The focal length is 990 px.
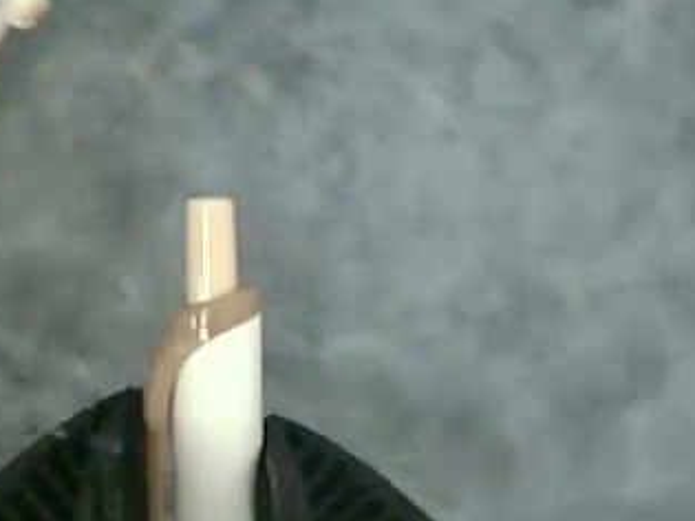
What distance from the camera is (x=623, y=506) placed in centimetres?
15.7

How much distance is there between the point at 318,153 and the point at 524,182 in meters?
0.030

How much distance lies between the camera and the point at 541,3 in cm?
14.2

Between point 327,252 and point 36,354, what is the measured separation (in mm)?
43

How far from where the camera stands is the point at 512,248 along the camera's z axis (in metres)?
0.147

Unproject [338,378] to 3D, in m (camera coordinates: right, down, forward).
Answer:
(-0.001, 0.017, 0.145)

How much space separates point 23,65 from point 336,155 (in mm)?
44

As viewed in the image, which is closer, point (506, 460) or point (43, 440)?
point (43, 440)

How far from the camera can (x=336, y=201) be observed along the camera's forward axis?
5.54 inches

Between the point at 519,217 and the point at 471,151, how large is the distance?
0.040ft

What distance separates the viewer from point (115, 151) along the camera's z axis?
134mm

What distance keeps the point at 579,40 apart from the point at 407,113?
2.6cm

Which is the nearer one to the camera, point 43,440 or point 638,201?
point 43,440

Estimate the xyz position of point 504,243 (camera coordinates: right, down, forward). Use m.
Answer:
(0.023, -0.002, 0.147)

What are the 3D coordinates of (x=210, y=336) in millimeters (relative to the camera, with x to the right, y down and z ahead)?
(-17, 9, 121)

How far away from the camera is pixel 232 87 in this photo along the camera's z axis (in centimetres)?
13.5

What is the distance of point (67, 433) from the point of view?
0.382ft

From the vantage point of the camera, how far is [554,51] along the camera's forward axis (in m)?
0.143

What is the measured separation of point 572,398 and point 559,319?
1.3 centimetres

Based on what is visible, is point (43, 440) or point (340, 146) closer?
point (43, 440)

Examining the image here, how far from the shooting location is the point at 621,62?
146mm
